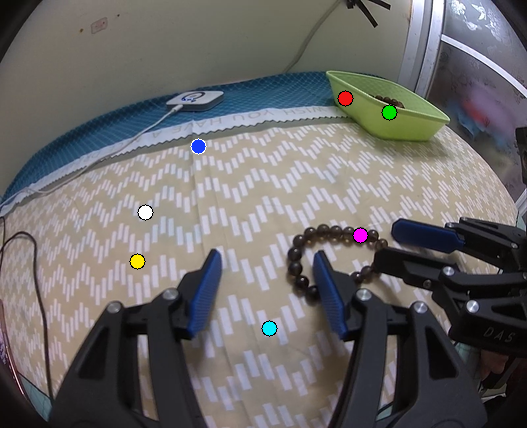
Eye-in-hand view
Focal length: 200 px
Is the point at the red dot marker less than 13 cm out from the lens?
nope
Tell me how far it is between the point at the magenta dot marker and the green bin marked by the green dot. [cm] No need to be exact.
15
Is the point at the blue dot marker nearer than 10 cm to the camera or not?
nope
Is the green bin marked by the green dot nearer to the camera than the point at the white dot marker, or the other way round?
point at the white dot marker
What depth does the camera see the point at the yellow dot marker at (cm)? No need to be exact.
12
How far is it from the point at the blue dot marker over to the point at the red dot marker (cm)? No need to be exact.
21
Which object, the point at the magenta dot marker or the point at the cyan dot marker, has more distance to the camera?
point at the magenta dot marker
